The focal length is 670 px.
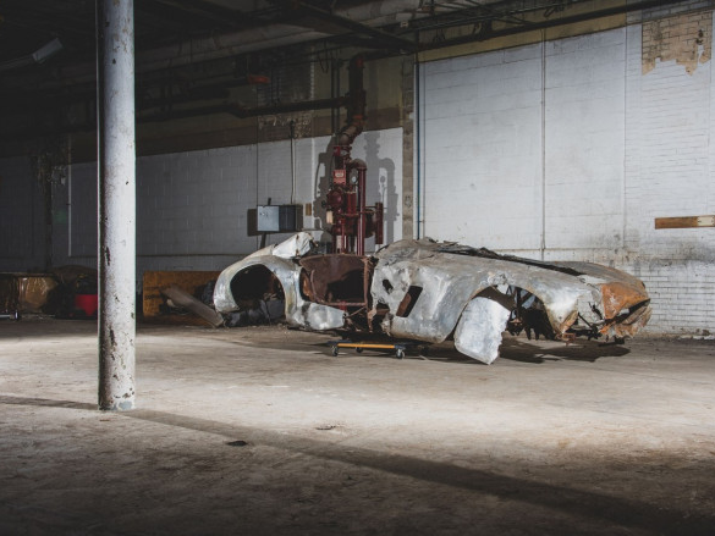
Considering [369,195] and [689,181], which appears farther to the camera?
[369,195]

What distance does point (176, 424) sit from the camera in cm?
408

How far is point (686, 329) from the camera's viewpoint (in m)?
9.24

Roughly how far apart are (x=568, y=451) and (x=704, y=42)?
312 inches

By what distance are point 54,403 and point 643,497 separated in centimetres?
384

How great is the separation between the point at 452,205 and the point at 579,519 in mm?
8957

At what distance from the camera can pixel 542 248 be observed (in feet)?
34.0

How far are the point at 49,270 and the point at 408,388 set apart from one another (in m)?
12.6

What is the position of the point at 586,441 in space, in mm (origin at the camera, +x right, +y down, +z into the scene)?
(1256, 954, 3676)

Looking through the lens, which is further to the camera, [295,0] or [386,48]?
[386,48]

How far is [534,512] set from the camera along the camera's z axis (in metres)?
2.58

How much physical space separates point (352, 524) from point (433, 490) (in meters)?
0.51

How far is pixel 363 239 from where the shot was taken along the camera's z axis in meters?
11.4

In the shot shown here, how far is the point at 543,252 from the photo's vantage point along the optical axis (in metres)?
10.3

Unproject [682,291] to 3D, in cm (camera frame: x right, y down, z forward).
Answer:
(451, 32, 927)

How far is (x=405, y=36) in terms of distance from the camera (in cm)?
1171

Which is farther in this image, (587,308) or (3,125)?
(3,125)

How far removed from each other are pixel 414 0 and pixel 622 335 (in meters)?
6.02

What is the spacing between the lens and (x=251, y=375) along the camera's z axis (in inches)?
239

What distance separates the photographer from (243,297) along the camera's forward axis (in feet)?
34.2

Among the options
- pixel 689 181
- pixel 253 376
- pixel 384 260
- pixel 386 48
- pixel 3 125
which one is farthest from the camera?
pixel 3 125

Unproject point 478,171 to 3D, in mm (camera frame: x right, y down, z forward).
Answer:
(1976, -1576, 10956)

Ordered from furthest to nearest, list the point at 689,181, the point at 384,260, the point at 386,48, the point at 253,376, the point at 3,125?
the point at 3,125
the point at 386,48
the point at 689,181
the point at 384,260
the point at 253,376
